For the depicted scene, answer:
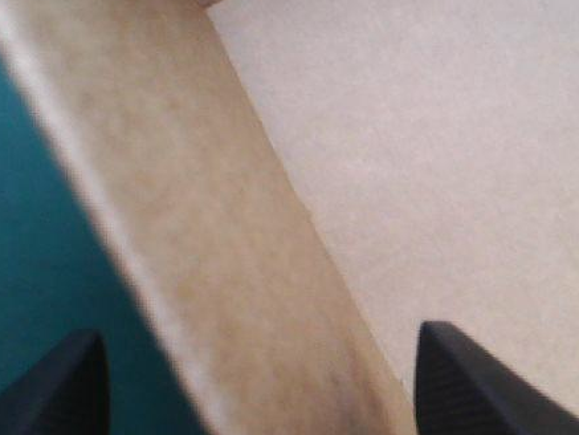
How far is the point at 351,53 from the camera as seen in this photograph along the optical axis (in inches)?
6.25

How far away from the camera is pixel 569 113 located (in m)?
0.16

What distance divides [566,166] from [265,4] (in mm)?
84

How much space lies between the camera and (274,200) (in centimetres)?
13.9

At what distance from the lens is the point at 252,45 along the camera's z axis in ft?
0.52

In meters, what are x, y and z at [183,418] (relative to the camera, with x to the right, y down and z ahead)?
(-0.028, 0.054, 0.177)

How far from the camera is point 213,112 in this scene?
4.82 inches

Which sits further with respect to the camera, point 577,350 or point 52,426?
point 577,350

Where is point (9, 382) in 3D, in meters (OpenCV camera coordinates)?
(-0.074, 0.043, 0.172)

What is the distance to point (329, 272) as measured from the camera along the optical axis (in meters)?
0.16

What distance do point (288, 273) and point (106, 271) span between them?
63 mm

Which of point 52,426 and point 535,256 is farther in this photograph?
point 535,256

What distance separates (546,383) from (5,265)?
144mm

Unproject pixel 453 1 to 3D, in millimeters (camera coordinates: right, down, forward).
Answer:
(39, -51, 157)

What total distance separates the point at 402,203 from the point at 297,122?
3.4 centimetres

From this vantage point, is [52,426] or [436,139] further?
[436,139]

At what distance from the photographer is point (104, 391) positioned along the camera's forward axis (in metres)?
0.11

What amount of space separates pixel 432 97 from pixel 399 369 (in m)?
0.07

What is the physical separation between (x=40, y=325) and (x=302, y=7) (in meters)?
0.10

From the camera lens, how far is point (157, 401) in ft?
0.57

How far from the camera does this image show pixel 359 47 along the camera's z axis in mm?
158
